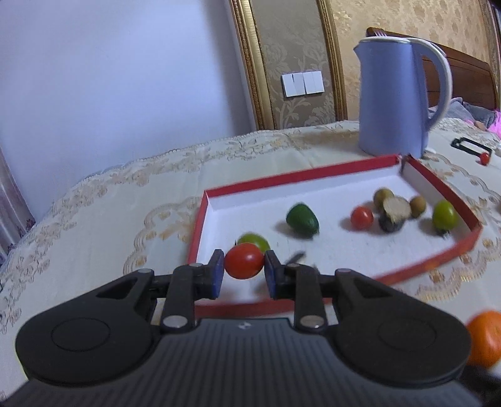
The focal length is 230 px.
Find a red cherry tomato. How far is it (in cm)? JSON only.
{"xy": [244, 260], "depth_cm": 13.5}
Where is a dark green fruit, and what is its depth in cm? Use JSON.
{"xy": [300, 218], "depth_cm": 24.6}
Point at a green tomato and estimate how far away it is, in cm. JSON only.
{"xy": [444, 218], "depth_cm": 18.8}
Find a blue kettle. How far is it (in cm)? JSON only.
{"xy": [395, 125], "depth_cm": 33.8}
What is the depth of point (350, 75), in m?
0.867
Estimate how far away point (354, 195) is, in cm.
29.8
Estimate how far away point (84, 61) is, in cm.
64.7
